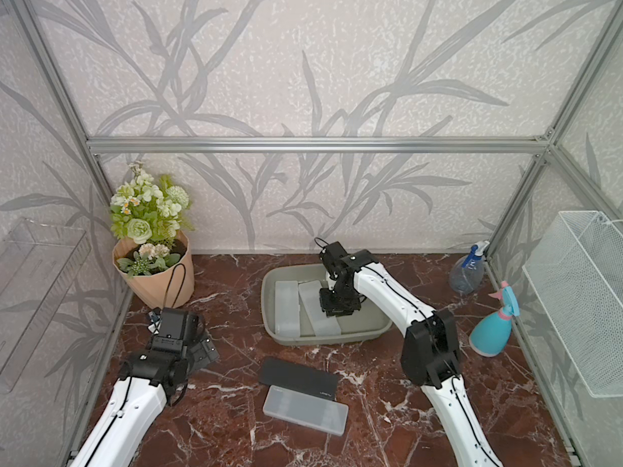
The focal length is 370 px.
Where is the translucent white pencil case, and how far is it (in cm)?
(286, 308), 106.6 cm
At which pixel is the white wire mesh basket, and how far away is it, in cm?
(609, 327), 78.8 cm
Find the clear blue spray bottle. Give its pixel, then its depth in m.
(467, 269), 1.064 m
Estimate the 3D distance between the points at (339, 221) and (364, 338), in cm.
39.2
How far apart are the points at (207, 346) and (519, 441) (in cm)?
74.1
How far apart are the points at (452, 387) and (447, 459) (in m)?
0.269
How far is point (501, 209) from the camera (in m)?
1.153
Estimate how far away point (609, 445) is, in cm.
80.9
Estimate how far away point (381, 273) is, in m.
0.757
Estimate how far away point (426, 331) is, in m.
0.639
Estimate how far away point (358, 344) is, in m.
1.015
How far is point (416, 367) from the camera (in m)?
0.655
